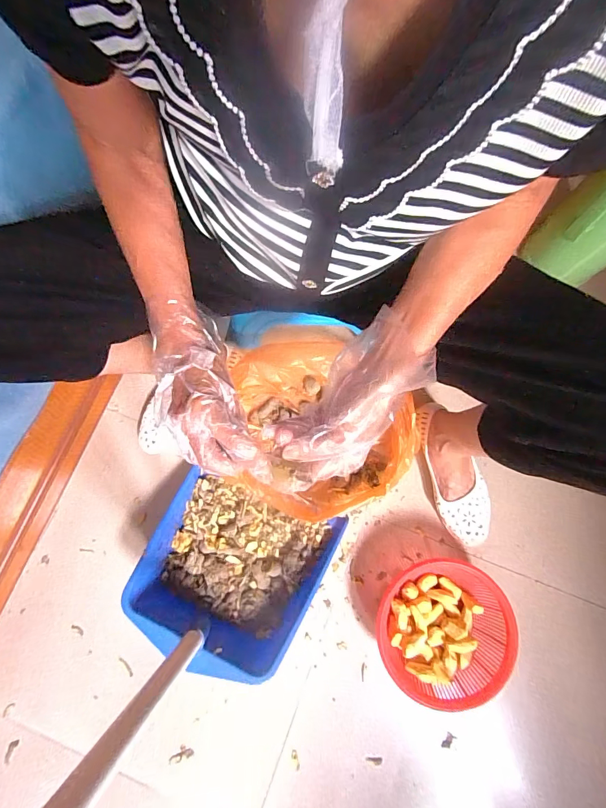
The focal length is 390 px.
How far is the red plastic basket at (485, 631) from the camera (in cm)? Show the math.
Opposite edges: (447, 557), (447, 711)
Physical size ≈ 22.9 cm
Size in pixels = 711 - 557 = 154 px
Depth = focal length · physical size / size in pixels = 390 · 22.9 / 154 = 58.0 cm
